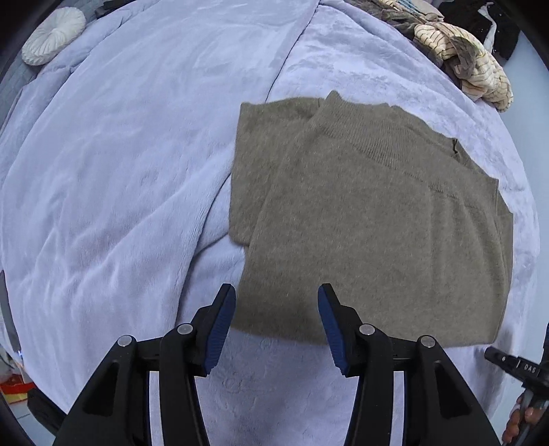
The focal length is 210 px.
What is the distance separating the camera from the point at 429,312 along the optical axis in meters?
0.165

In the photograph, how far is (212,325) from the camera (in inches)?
3.11

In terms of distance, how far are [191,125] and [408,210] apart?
10.46 inches

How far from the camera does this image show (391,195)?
0.196 m

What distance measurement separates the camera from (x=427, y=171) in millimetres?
207

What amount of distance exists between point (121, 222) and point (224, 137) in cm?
15.0

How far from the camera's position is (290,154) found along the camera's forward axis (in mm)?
199

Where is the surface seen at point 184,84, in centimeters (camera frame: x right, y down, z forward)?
(-12.8, -21.0, 22.2)

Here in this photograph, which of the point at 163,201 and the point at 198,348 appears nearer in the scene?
the point at 198,348

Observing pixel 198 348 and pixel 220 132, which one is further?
pixel 220 132

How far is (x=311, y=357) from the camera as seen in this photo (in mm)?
169

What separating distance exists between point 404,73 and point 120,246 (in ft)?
1.681

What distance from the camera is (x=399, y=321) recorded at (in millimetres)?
164

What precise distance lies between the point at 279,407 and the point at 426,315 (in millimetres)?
174

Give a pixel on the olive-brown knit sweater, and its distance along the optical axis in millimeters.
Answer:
[371, 220], 190 millimeters

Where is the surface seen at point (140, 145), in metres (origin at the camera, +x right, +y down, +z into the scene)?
(-0.166, -0.107, 0.204)

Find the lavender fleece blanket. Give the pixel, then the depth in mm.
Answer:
(120,172), 196 mm

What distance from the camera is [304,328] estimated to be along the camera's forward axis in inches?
6.76
